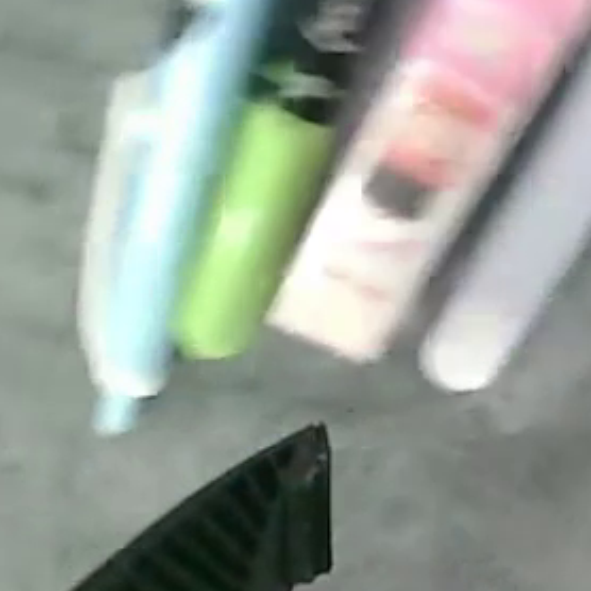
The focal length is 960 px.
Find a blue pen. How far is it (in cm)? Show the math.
Pixel: (171, 117)
Edge pixels: (120, 87), (234, 121)
Apparent size = sqrt((234 - 120)^2 + (121 - 87)^2) = 119 px
Physical size: about 1.7 cm
Distance from the camera = focal length * physical size / apparent size = 960 * 1.7 / 119 = 13.7 cm
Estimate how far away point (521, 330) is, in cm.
14.2
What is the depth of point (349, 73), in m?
0.13
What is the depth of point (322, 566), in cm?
12.5
